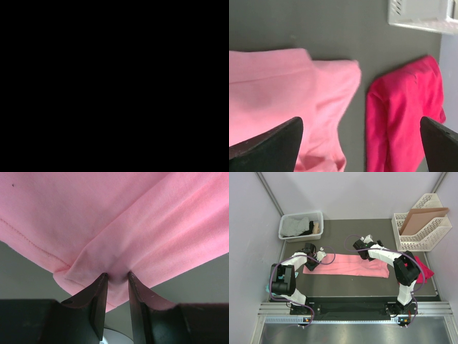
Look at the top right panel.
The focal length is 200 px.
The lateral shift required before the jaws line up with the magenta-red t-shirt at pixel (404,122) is 6.2 centimeters right.
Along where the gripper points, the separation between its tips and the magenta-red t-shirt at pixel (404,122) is 7.9 centimeters.
